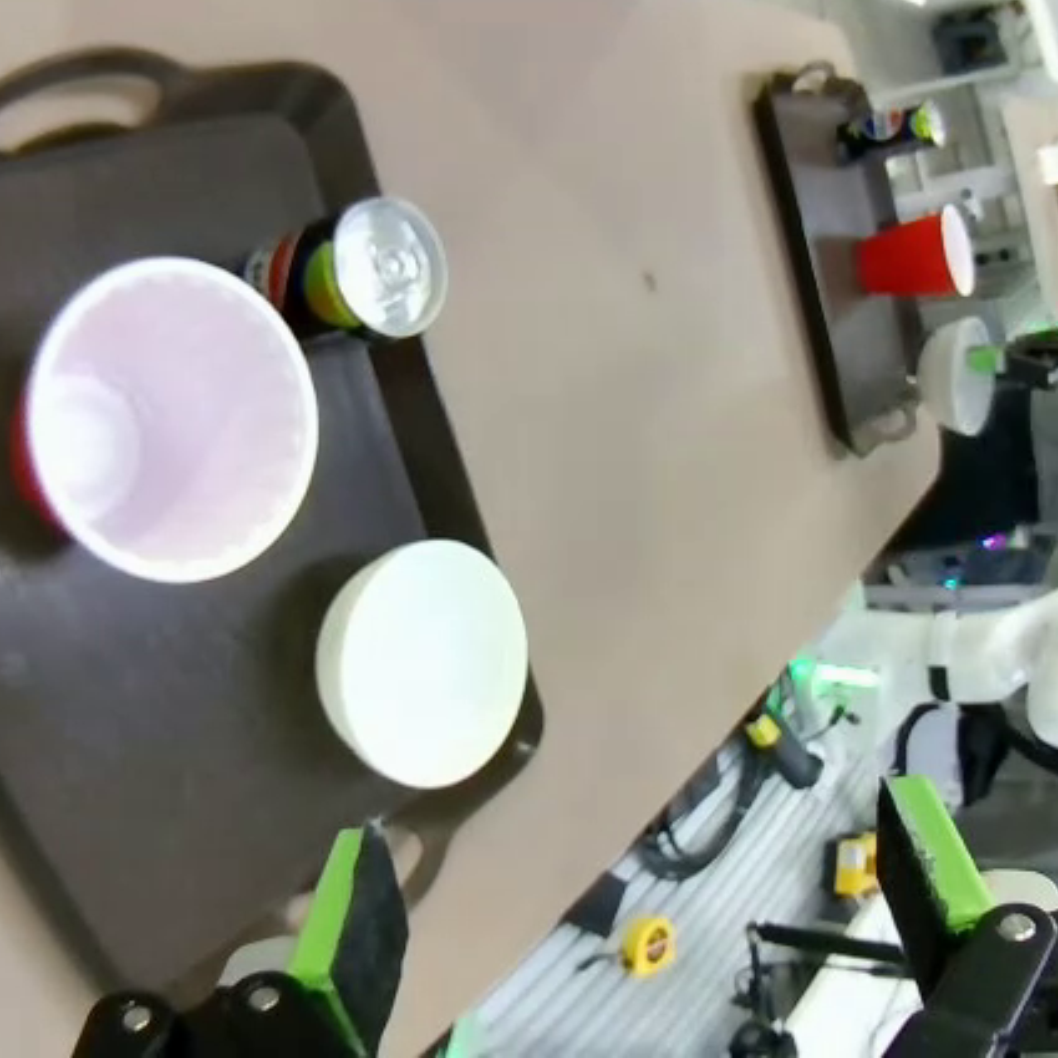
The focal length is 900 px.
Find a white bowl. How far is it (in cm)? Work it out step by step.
Pixel: (424, 665)
Edge pixels: (421, 543), (421, 787)
Apparent size = 787 - 543 = 244 px
Real size ≈ 10.9 cm
Distance from the camera = focal length * real size / apparent size = 900 * 10.9 / 244 = 40.2 cm
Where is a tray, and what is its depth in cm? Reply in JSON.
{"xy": [865, 337], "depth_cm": 95.8}
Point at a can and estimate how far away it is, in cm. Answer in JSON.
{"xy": [887, 130], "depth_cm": 91.2}
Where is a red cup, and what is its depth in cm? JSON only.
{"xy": [927, 255], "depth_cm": 88.2}
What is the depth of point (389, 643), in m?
0.38
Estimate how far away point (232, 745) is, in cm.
36.7
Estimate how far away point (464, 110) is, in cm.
50.5
